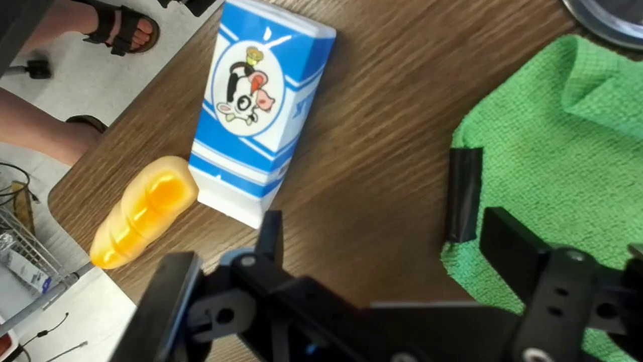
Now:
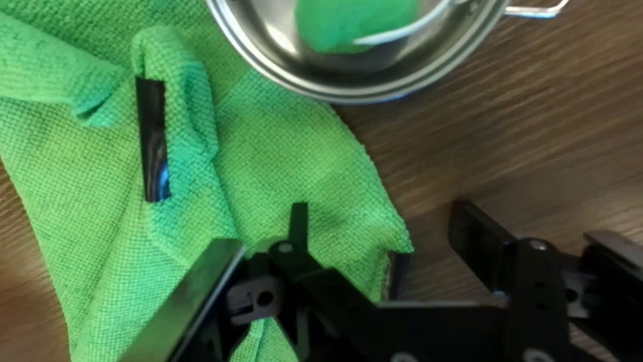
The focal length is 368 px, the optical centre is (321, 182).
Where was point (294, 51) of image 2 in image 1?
out of view
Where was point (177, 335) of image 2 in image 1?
on the gripper
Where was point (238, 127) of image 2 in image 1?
out of view
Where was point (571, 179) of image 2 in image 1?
out of view
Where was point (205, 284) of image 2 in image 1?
on the gripper
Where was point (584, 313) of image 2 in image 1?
on the gripper
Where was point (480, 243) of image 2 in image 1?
on the gripper
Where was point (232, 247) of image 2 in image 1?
on the gripper
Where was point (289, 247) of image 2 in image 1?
on the gripper
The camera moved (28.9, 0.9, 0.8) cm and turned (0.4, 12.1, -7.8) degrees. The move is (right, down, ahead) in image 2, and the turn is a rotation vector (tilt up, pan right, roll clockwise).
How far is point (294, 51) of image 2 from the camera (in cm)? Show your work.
Match in image 1: out of view, so can't triangulate
Depth by eye ~ 14.5 cm
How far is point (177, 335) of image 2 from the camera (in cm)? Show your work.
Match in image 1: it moves with the camera, so can't triangulate
Depth by eye ~ 8.3 cm
